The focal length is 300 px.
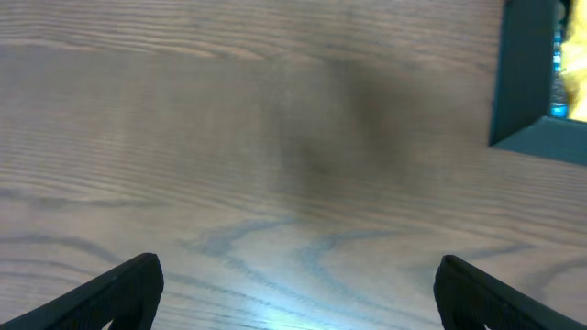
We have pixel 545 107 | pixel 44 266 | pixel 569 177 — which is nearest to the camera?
pixel 545 107

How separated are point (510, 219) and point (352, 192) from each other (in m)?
0.15

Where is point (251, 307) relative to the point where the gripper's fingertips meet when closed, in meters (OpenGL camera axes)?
(-0.041, -0.102, -0.189)

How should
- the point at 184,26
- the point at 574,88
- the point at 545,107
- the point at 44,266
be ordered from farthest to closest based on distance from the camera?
1. the point at 184,26
2. the point at 44,266
3. the point at 574,88
4. the point at 545,107

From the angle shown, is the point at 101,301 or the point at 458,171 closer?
the point at 101,301

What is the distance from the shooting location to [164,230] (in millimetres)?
309

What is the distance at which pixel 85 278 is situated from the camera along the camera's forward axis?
0.997 ft

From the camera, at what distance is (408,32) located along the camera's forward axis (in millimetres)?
344

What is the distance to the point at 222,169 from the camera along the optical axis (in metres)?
0.32

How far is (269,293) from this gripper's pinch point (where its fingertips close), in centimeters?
21.2

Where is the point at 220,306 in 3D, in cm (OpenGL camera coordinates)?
(-7.3, -13.7, -28.7)

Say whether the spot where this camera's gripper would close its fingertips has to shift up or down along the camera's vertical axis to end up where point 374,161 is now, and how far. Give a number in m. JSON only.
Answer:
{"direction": "up", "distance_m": 0.037}

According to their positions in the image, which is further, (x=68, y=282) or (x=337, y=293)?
(x=68, y=282)

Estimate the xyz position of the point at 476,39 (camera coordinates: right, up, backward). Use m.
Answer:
(0.205, 0.143, -0.335)

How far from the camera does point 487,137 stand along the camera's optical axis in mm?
306

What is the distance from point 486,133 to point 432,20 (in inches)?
5.77

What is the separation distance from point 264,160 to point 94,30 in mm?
290

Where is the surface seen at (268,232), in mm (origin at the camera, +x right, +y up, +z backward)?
(-28, -67, -300)

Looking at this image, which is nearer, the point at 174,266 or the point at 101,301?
the point at 101,301

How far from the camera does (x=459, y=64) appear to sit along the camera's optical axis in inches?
12.94

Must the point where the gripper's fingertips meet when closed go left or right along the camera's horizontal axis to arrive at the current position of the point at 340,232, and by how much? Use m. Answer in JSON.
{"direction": "right", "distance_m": 0.045}

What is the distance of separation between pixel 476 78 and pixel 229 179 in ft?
0.95

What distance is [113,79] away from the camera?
360mm

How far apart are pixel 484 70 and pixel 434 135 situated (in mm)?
97

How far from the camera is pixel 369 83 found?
33.2 cm

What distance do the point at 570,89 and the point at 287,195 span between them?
27.0 cm

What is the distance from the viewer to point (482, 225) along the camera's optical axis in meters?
0.28
